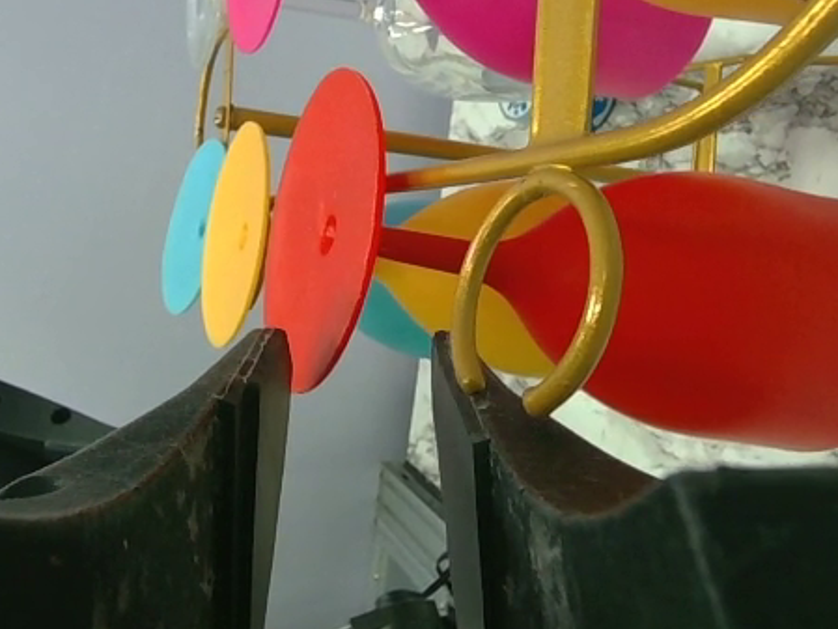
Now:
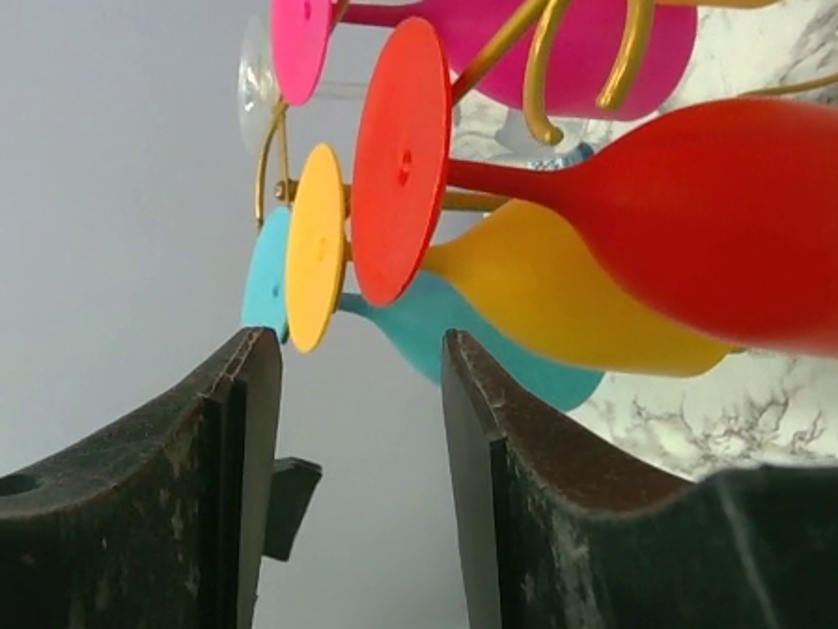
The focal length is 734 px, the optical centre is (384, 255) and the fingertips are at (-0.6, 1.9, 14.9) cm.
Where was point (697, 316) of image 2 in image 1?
[623, 407]
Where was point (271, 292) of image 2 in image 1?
[197, 229]
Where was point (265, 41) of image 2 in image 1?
out of view
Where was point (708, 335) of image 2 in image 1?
[631, 418]
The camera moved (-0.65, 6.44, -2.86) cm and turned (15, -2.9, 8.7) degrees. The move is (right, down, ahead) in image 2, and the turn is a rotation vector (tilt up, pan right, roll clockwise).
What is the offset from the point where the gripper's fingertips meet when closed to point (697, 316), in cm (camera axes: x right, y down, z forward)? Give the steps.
In image 1: (623, 407)
Lens distortion: small
With the camera's turn undone = (623, 407) rotated by (-15, 2.9, -8.7) degrees = (727, 582)
Disparity in y = 582 - 316 = 266 px
Pixels from centre = 582 - 255 = 327 px
Depth = (focal length * move down - pixels from centre * move ahead) / disparity = (734 * 6.44 - 327 * (-2.86)) / 266 = (4726.96 - (-935.22)) / 266 = 5662.18 / 266 = 21.3 cm
Right of the camera = (x - centre x) * depth / focal length = (697 - 384) * 21.3 / 734 = 9.1 cm
Down from the camera = (y - centre y) * depth / focal length = (316 - 255) * 21.3 / 734 = 1.8 cm
From the fingertips = (right, down, depth) - fingertips = (9.1, 1.8, 21.3) - (-0.6, 1.9, 14.9) = (9.7, -0.1, 6.4) cm
Between the fingers? no
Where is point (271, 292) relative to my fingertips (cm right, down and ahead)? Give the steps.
In image 1: (197, 229)
Lens distortion: small
With the camera's turn undone = (197, 229) rotated by (-15, 2.9, -8.7) degrees = (244, 449)
Disparity in y = 449 - 292 = 157 px
Pixels from centre = 449 - 255 = 194 px
Depth = (focal length * move down - pixels from centre * move ahead) / disparity = (734 * 6.44 - 194 * (-2.86)) / 157 = (4726.96 - (-554.84)) / 157 = 5281.8 / 157 = 33.6 cm
Right of the camera = (x - centre x) * depth / focal length = (271 - 384) * 33.6 / 734 = -5.2 cm
Down from the camera = (y - centre y) * depth / focal length = (292 - 255) * 33.6 / 734 = 1.7 cm
From the fingertips = (right, down, depth) - fingertips = (-5.2, 1.7, 33.6) - (-0.6, 1.9, 14.9) = (-4.6, -0.2, 18.7) cm
Between the fingers? no
